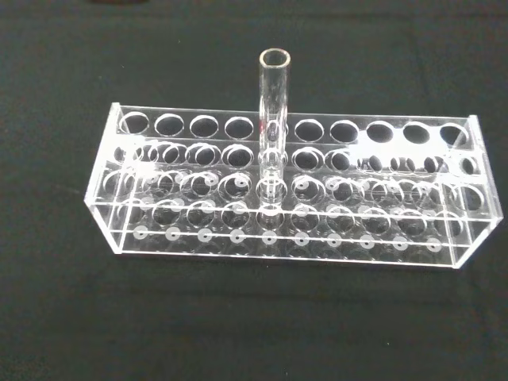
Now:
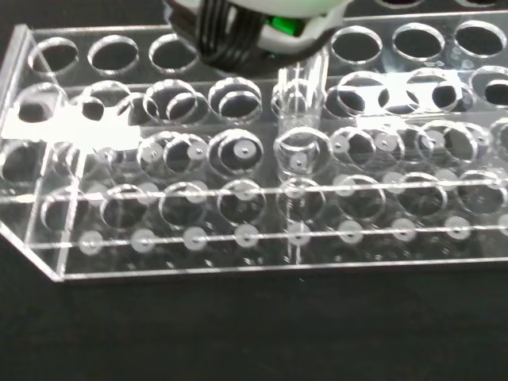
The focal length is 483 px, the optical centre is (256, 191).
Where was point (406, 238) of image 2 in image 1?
[335, 245]
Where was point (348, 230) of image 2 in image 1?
[300, 237]
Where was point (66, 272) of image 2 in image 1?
[123, 249]
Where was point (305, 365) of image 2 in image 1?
[264, 315]
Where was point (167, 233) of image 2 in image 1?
[188, 230]
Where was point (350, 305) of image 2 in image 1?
[296, 283]
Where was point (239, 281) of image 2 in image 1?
[230, 263]
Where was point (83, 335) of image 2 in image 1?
[133, 287]
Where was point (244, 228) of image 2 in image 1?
[236, 231]
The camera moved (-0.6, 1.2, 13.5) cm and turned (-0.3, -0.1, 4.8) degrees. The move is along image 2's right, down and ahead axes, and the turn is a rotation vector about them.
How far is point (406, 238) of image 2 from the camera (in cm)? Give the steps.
In image 1: (335, 245)
Lens distortion: small
Without the rotation = (335, 245) rotated by (0.3, 0.1, -4.8) degrees = (340, 236)
Parallax in x = 340 - 406 = -66 px
Pixels from centre = 340 - 256 = 84 px
Depth = (focal length * move right - pixels from centre * move ahead) / parallax = (483 * (-0.6) - 84 * 13.5) / (-66) = (-289.8 - 1134) / (-66) = -1423.8 / (-66) = 21.6 cm
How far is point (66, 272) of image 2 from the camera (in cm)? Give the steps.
In image 1: (123, 249)
Lens distortion: small
Without the rotation = (123, 249) rotated by (0.3, 0.1, -4.8) degrees = (129, 257)
Parallax in x = 129 - 66 = 63 px
Pixels from centre = 129 - 256 = -127 px
Depth = (focal length * move right - pixels from centre * move ahead) / parallax = (483 * (-0.6) - (-127) * 13.5) / 63 = (-289.8 - (-1714.5)) / 63 = 1424.7 / 63 = 22.6 cm
